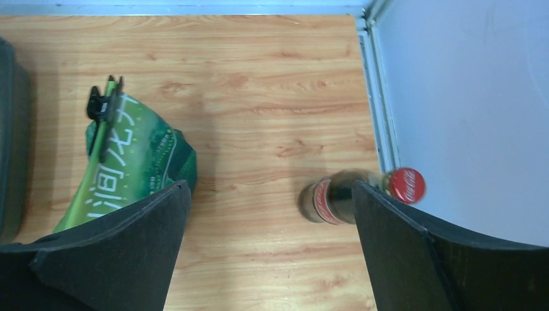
1. If the robot picked up the dark bottle, would it need to carry it left or right to reach the green bag @ (x=142, y=153)?
Left.
2. Looking from the dark bottle in the image, is the green bag @ (x=142, y=153) up or down?
Up.
3. Would the fingertips stop short of the dark bottle with the gripper advancing 5.5 cm?
Yes.
4. Is 30 cm of forward travel enough to carry the fingertips beyond the point where they line up with the green bag @ (x=142, y=153)?
Yes.
